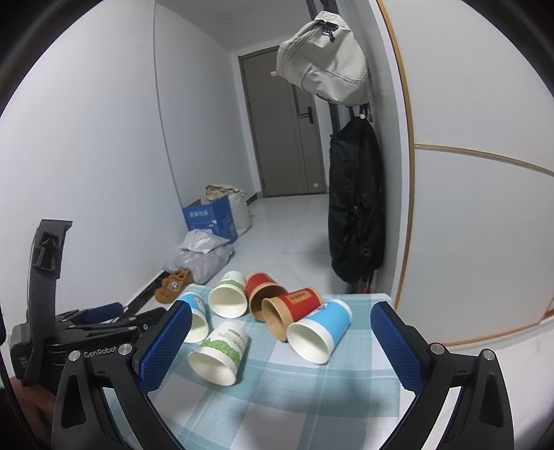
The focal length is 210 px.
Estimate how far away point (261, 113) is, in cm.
231.3
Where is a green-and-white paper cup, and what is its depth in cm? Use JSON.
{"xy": [218, 357], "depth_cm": 22.7}
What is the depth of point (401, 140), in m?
0.289
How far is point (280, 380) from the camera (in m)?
0.247
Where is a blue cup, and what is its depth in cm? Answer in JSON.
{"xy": [325, 336], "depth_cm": 23.8}
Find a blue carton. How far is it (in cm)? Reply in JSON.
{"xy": [214, 216], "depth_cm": 143.5}
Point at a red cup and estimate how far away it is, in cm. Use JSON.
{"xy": [283, 310], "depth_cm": 29.2}
